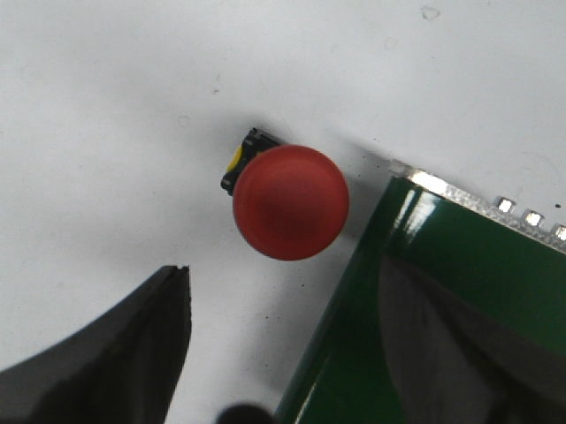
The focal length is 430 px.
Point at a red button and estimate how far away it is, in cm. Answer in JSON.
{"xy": [292, 200], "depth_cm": 14.1}
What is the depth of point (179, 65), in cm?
19.8
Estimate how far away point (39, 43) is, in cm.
18.9
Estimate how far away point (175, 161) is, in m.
0.207
